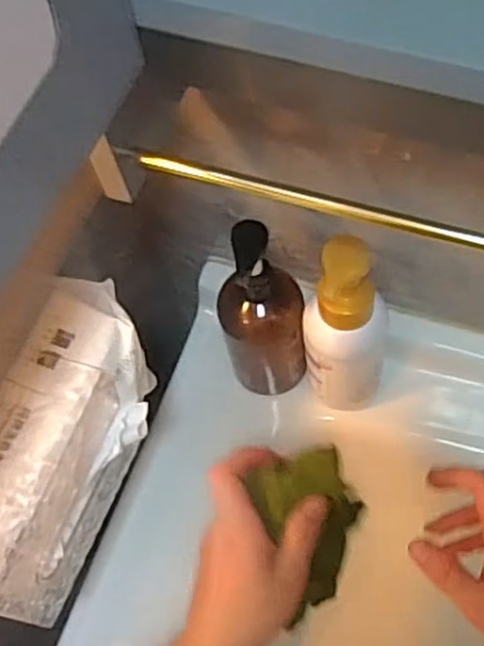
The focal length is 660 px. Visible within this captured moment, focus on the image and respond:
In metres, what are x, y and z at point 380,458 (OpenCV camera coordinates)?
(0.153, 0.148, 0.701)

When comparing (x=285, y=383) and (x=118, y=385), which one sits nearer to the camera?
(x=118, y=385)

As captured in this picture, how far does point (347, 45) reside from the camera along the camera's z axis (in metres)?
0.354

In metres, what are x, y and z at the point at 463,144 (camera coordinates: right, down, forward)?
(0.157, -0.121, 0.483)

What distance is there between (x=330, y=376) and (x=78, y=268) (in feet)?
0.902

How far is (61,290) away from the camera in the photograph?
0.508 metres

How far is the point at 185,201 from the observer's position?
68.3 cm

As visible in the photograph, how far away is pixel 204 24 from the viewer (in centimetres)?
36.3

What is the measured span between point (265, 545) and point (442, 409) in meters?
0.352

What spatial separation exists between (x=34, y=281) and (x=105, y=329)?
5.5 cm

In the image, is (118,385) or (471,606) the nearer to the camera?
(471,606)

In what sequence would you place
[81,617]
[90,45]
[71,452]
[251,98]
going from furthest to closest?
1. [81,617]
2. [251,98]
3. [71,452]
4. [90,45]

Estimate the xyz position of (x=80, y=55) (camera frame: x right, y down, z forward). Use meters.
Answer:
(-0.066, -0.109, 0.325)

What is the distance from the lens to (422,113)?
492 mm

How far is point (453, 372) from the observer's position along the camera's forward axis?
0.646 meters

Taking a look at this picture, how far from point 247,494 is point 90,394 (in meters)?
0.136

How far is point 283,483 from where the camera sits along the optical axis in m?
0.386

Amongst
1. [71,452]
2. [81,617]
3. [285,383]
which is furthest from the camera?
[285,383]

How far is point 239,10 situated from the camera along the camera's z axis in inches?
14.16

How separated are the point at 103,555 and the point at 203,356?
0.223m

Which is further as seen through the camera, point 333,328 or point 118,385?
point 333,328

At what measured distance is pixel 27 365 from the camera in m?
0.473

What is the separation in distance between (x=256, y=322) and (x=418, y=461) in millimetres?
251
